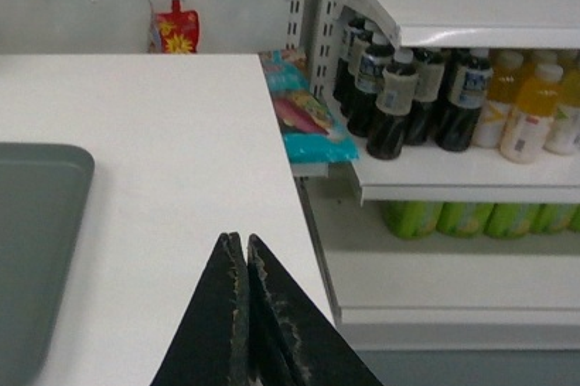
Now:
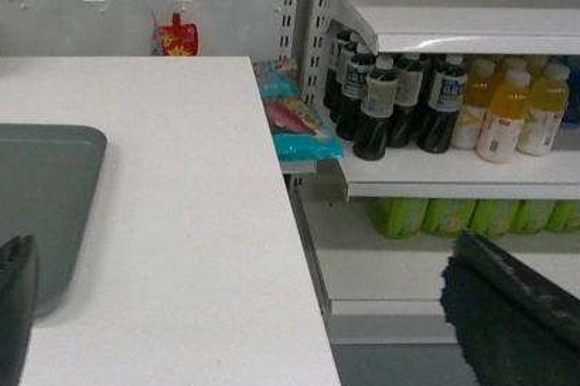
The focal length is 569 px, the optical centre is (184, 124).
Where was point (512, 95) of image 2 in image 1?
[542, 90]
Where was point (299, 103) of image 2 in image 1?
[309, 99]
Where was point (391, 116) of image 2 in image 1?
[409, 113]
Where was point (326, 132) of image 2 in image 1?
[338, 131]
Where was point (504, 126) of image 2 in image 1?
[531, 124]
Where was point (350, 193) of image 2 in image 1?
[363, 196]
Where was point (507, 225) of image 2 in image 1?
[527, 225]
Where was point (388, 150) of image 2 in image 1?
[404, 148]
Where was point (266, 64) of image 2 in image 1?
[272, 53]
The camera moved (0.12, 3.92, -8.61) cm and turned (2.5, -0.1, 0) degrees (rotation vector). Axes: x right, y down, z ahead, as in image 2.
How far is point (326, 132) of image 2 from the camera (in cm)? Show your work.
Match in image 1: (338, 131)
Lens distortion: small
Corrected for the turn = (338, 131) rotated by (-2.5, 0.1, 0) degrees = (339, 156)
Parallax in y = 156 − 132 = 24 px
Pixels from centre = 156 − 124 = 32 px
Depth = (focal length × move down − pixels from centre × move ahead) ÷ parallax = (569 × 3.92 − 32 × (-8.61)) ÷ 24 = (2230.48 − (-275.52)) ÷ 24 = 2506 ÷ 24 = 104.4 cm
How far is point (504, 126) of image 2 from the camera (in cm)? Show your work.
Match in image 1: (531, 124)
Lens distortion: small
Corrected for the turn = (531, 124) rotated by (-2.5, 0.1, 0) degrees = (533, 149)
Parallax in x = 533 − 504 = 29 px
Pixels from centre = 533 − 184 = 349 px
Depth = (focal length × move right − pixels from centre × move ahead) ÷ parallax = (569 × 0.12 − 349 × (-8.61)) ÷ 29 = (68.28 − (-3004.89)) ÷ 29 = 3073.17 ÷ 29 = 106.0 cm
